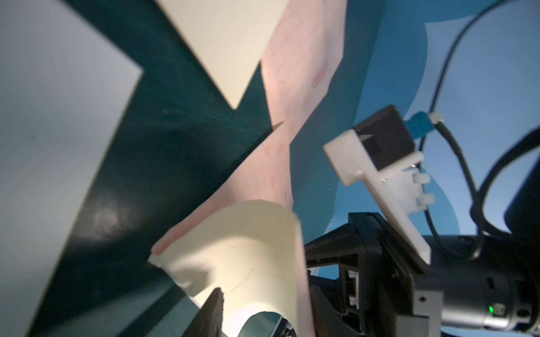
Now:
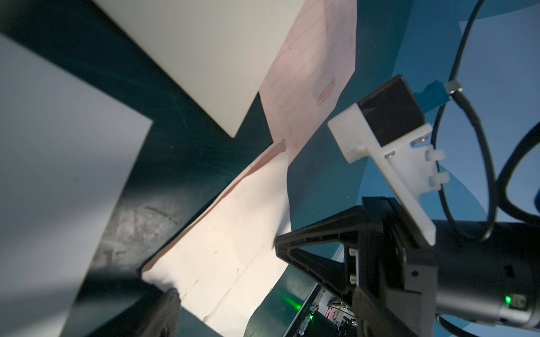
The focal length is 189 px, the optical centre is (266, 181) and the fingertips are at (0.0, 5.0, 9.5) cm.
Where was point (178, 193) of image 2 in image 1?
[174, 171]
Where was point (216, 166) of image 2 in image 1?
[214, 143]
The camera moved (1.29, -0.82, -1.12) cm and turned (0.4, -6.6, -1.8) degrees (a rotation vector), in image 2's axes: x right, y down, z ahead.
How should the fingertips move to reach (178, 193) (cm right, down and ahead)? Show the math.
Match in image 1: (174, 171)
Lens distortion: small, but non-square pixels can throw off triangulation
Estimated depth ≈ 8.0 cm
Right of the camera = (x - centre x) * depth / focal length = (178 - 266) * 8.0 / 189 = -3.7 cm
Down from the camera = (y - centre y) * depth / focal length = (193 - 181) * 8.0 / 189 = 0.5 cm
From the fingertips = (right, down, depth) - fingertips = (-3.7, 0.5, 8.0) - (0.0, 5.0, 9.5) = (-3.7, -4.5, -1.5) cm
Between the fingers? no
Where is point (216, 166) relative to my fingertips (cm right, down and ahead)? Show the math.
Match in image 1: (214, 143)
Lens distortion: small
Without the rotation = (214, 143) rotated by (-0.4, 6.6, 1.8) degrees = (238, 144)
Disparity in x = 238 - 216 = 22 px
Pixels from centre = 238 - 266 = -28 px
Depth = (focal length * move right - pixels from centre * move ahead) / disparity = (189 * 1.29 - (-28) * (-1.12)) / 22 = (243.81 - 31.36) / 22 = 212.45 / 22 = 9.7 cm
Right of the camera = (x - centre x) * depth / focal length = (216 - 266) * 9.7 / 189 = -2.6 cm
Down from the camera = (y - centre y) * depth / focal length = (166 - 181) * 9.7 / 189 = -0.8 cm
From the fingertips = (right, down, depth) - fingertips = (-2.6, -0.8, 9.7) - (0.0, 5.0, 9.5) = (-2.6, -5.8, 0.2) cm
Between the fingers? no
